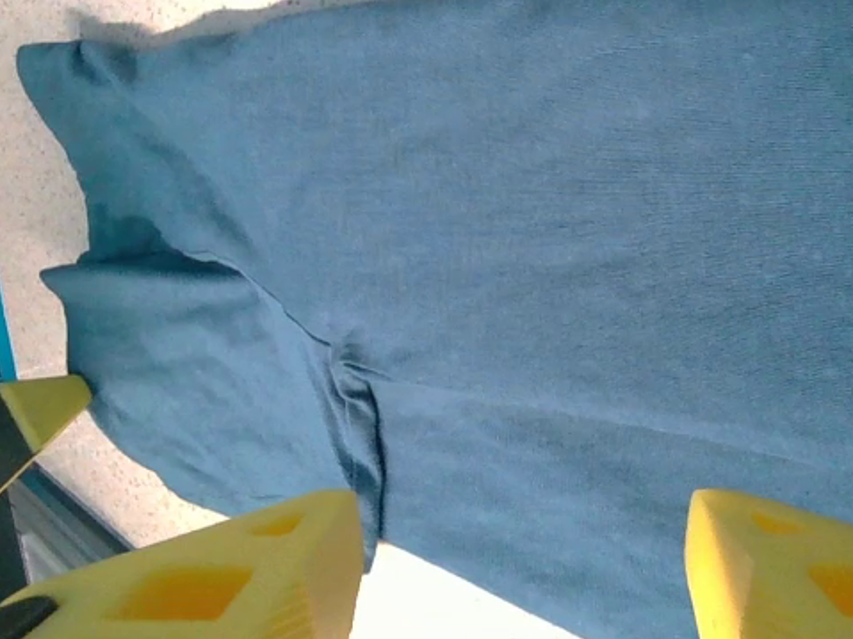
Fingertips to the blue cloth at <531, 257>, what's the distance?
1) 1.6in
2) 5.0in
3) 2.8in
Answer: 2
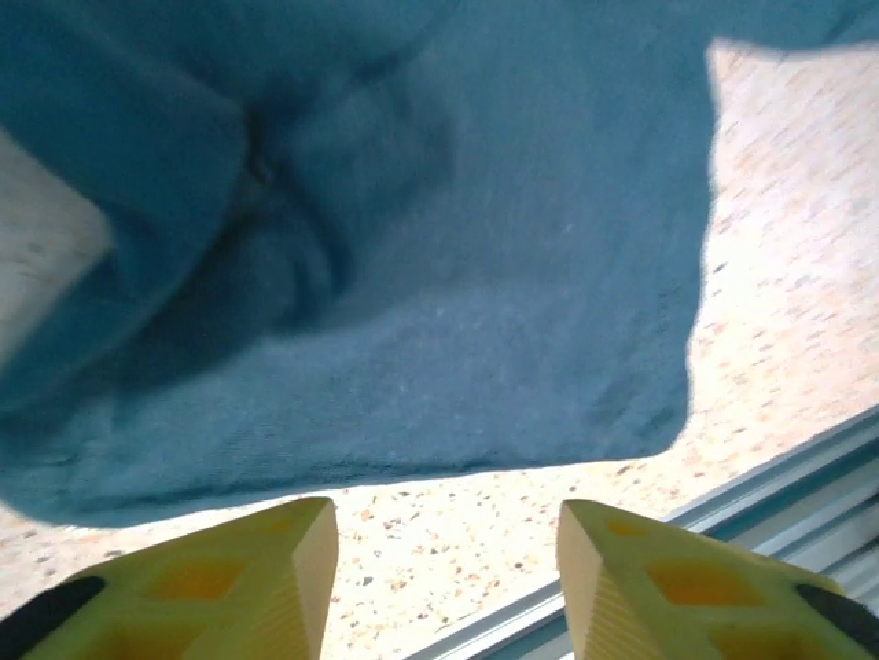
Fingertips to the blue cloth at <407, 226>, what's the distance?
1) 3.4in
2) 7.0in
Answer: 1
